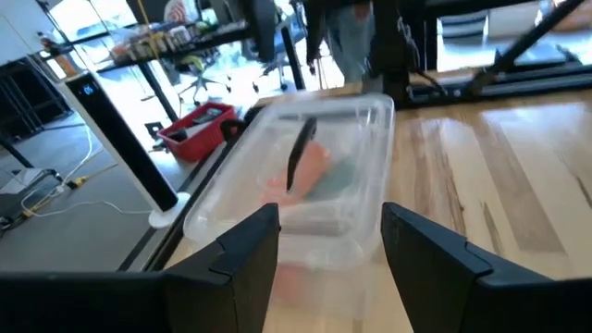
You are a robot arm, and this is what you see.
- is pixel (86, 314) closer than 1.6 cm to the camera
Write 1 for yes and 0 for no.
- 0
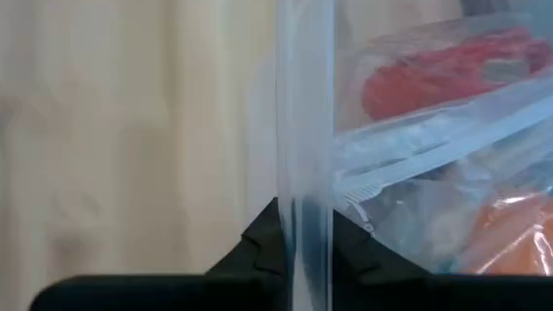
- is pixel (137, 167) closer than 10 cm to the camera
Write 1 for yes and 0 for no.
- 0
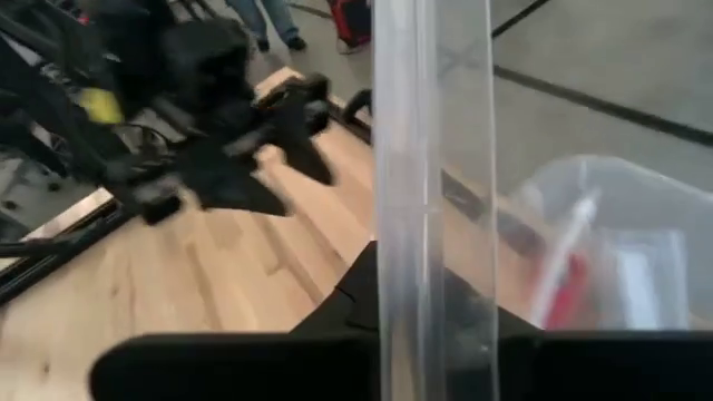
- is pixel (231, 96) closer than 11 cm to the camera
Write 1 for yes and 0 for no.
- 0
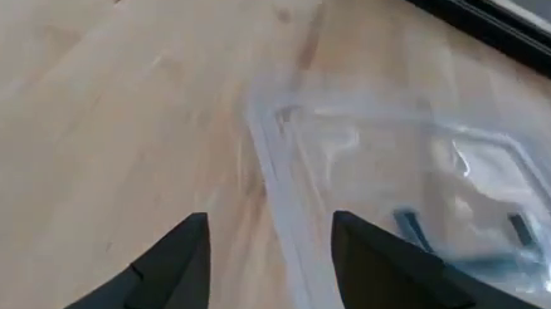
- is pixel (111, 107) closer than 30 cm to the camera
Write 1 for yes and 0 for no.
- 1
